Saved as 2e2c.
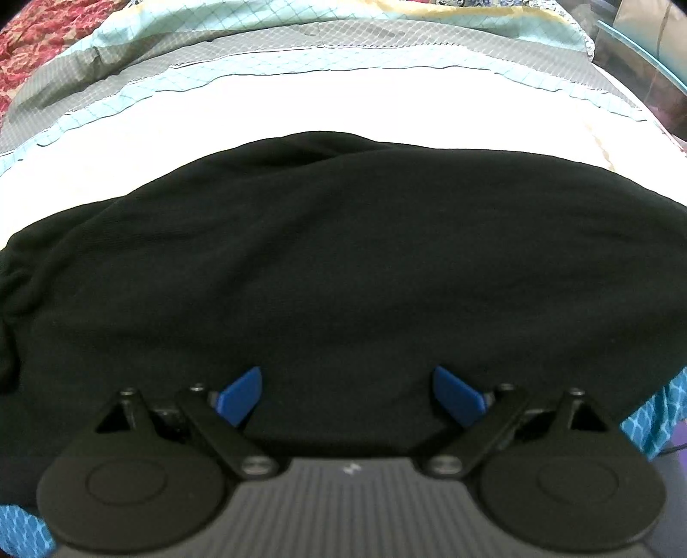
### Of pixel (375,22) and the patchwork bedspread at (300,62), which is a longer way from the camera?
Pixel (375,22) is more distant.

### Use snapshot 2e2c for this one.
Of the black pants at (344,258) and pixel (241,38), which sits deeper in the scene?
Looks like pixel (241,38).

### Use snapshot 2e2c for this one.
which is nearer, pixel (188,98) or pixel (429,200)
Pixel (429,200) is closest.

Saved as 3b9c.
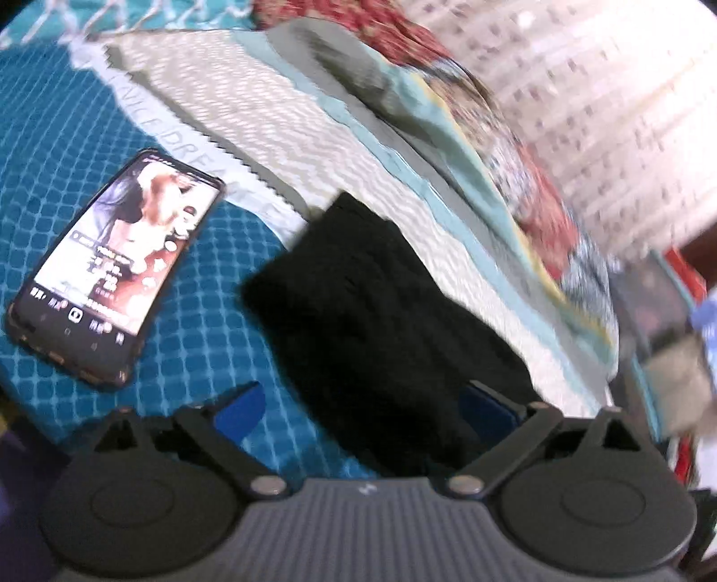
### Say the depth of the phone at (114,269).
It's about 129 millimeters away.

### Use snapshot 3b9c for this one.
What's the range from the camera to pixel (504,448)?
I'd estimate 71 millimeters.

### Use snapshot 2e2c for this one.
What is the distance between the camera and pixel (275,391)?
It's 130 millimeters away.

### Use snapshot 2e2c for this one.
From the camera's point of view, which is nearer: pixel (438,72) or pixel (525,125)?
The nearer one is pixel (525,125).

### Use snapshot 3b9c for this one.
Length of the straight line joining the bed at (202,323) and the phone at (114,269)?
About 55 millimeters, straight-line.

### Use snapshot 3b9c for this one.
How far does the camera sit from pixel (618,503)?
42 millimeters, roughly.

